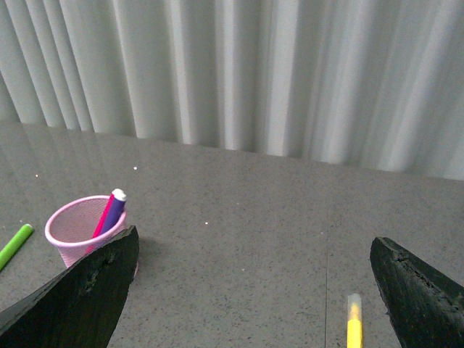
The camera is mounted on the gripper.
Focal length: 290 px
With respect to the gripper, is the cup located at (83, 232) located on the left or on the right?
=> Left.
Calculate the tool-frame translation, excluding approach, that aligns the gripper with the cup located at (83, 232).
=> 204 millimeters to the left and 182 millimeters down.
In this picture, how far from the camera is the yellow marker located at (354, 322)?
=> Approximately 317 millimeters.
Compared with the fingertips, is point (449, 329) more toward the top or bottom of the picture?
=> Bottom.
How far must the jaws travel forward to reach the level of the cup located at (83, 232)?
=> Approximately 214 millimeters.
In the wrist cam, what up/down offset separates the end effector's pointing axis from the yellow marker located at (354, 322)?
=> 228 millimeters down.
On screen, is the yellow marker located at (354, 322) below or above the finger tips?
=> Below.
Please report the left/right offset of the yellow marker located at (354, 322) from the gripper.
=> 127 millimeters to the right.
